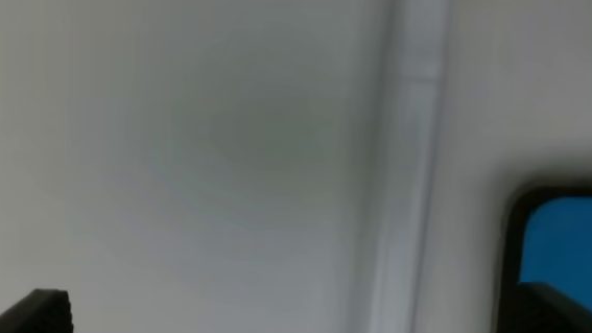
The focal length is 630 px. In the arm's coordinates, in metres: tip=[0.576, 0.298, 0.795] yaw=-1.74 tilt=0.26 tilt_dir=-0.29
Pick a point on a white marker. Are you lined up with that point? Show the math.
White marker: at (412, 75)
Where the gripper would land: (277, 243)
Error right in the image ≈ 0.034 m
Error up in the image ≈ 0.043 m
Image right, in the arm's axes = (cos(yaw), sin(yaw)) = (cos(-1.74), sin(-1.74)) = (-0.168, -0.986)
Image up, in the arm's axes = (-sin(yaw), cos(yaw)) = (0.986, -0.168)
Move = error right × image right + error up × image up = 0.034 × (-0.168, -0.986) + 0.043 × (0.986, -0.168) = (0.037, -0.041) m
New position = tip + move = (0.576, 0.298) + (0.037, -0.041) = (0.613, 0.257) m
Length of the move = √(0.037² + (-0.041)²) = 0.055 m
Lined up (within 0.02 m)? 0.055 ≥ 0.02, so no
